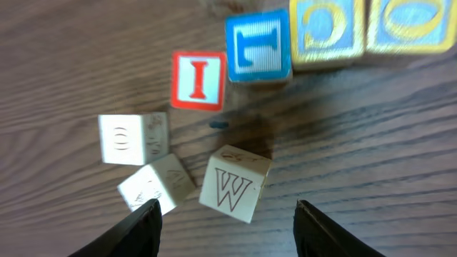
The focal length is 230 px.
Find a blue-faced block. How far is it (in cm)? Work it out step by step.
Location: (258, 46)
Edge pixels: (226, 48), (289, 44)
Apparent size = √((289 - 226)² + (48 - 44)²) = 63 px
Actual size ≈ 3.0 cm
Distance = focal length × actual size / apparent size = 230 × 3.0 / 63 = 11.0 cm
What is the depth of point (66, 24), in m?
0.181
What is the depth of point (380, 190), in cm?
12.7
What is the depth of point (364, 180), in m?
0.129
